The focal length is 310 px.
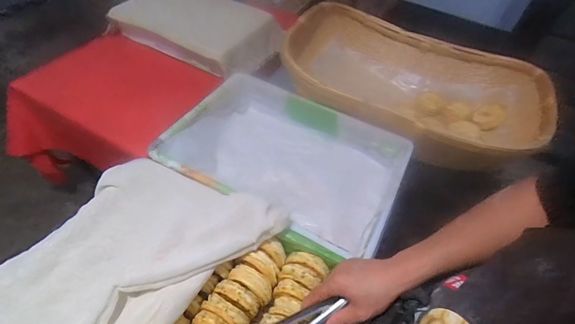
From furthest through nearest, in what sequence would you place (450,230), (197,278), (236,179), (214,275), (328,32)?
(328,32) > (236,179) > (214,275) > (197,278) > (450,230)

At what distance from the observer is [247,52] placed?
1370 mm

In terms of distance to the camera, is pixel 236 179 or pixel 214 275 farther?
pixel 236 179

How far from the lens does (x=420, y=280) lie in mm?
451

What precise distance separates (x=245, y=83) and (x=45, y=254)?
70.7 cm

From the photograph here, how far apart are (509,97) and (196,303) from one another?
110.0 centimetres

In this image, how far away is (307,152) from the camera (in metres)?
0.948

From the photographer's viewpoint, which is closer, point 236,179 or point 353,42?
point 236,179

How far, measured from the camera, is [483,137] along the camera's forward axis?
1.003 m

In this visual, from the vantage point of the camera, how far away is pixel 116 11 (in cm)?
126.1

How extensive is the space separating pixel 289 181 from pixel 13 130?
3.992 ft

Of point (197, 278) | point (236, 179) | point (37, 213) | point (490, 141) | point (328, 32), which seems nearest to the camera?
point (197, 278)

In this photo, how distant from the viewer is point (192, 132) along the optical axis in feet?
2.787

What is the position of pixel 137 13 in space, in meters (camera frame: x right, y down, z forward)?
(-0.592, -0.586, 1.215)

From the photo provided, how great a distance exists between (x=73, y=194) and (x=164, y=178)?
1368 millimetres

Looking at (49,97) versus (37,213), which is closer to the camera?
(49,97)

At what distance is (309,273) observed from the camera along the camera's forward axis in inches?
24.47

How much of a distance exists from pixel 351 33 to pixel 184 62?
2.470 ft

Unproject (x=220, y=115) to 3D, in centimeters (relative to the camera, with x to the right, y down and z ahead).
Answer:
(-22.2, -15.4, 101.9)

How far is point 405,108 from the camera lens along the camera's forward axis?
3.883 feet

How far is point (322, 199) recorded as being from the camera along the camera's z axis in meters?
0.844

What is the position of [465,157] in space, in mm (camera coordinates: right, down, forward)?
(479, -13, 827)

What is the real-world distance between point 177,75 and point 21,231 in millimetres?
1192
